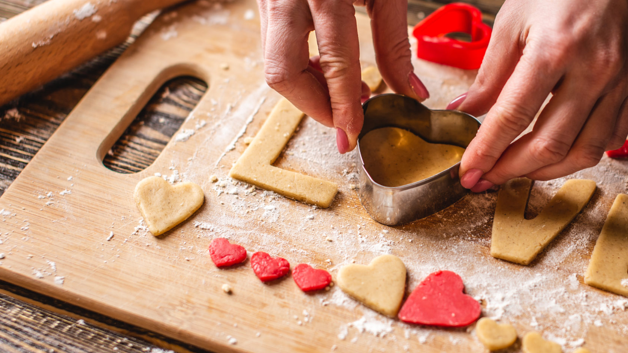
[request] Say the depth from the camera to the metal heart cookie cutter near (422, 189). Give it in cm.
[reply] 49cm
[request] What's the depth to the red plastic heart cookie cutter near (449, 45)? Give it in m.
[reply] 0.58m
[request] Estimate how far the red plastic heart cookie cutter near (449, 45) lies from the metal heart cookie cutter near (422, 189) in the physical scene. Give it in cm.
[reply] 13cm
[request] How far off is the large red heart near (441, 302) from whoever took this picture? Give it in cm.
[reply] 46cm
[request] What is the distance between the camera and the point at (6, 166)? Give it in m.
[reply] 0.54m
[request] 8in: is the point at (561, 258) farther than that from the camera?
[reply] yes
